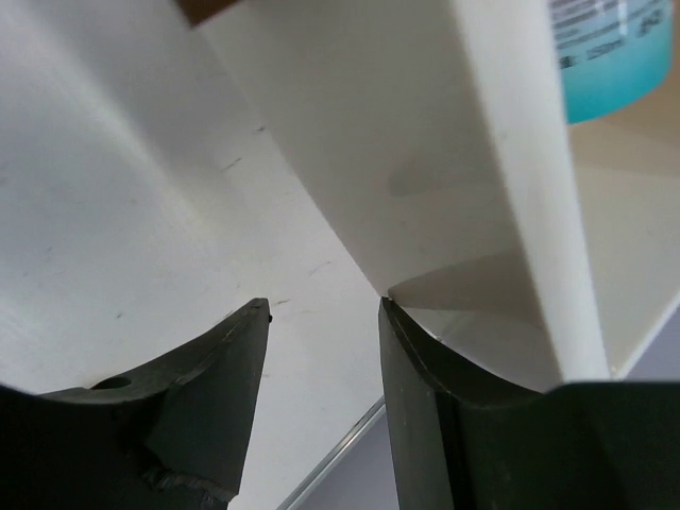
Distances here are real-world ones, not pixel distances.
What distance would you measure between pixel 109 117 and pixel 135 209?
0.164 ft

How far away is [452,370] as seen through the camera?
8.4 cm

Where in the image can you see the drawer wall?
[425,160]

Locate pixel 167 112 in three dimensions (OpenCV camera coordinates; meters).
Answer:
(-0.096, -0.083, 0.229)

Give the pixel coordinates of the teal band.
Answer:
[607, 53]

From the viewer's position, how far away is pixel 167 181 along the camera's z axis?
0.785 ft

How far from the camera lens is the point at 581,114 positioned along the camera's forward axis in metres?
0.135

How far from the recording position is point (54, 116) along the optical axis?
201 millimetres

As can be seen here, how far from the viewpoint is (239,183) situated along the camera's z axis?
0.264m

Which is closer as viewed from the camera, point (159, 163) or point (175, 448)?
point (175, 448)

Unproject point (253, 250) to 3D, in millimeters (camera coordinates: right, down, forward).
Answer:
(-59, -8, 283)

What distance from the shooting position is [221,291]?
0.279 m

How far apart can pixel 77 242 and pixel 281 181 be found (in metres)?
0.125

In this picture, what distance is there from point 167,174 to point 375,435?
342mm

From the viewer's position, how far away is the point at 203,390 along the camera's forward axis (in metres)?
0.081

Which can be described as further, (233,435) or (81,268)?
(81,268)

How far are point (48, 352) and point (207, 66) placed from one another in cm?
18.3

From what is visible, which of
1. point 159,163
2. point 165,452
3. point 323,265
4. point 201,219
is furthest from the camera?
point 323,265

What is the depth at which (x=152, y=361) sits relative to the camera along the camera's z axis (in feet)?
0.291
